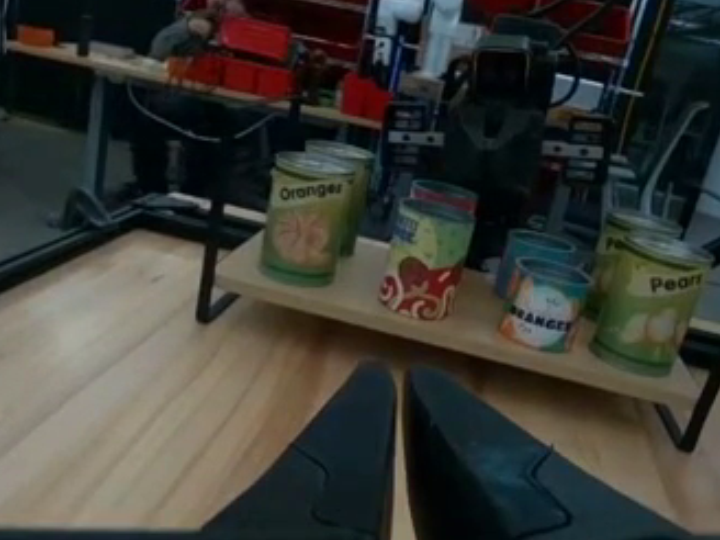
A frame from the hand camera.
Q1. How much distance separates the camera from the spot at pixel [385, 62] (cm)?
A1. 311.1 centimeters.

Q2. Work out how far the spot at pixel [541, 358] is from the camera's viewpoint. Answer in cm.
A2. 55.9 centimeters.

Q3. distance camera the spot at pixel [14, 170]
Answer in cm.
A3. 417.9 centimeters.

